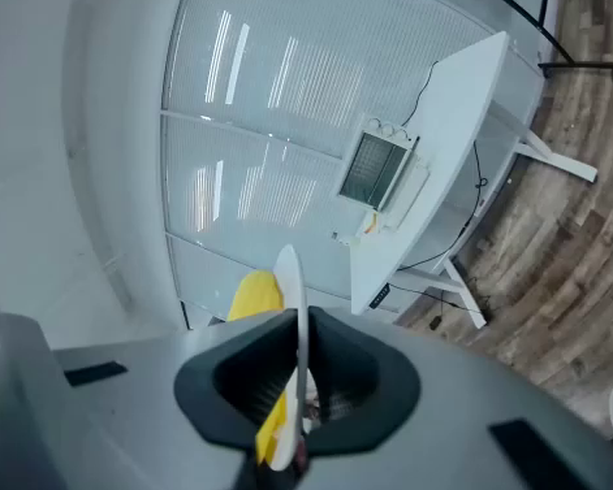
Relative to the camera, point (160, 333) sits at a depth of 2658 mm.
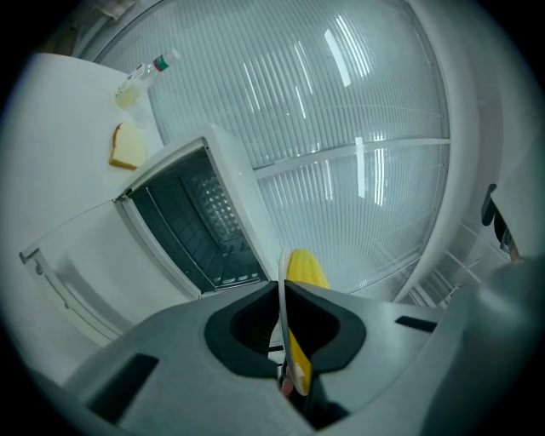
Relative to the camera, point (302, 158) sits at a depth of 412 mm.
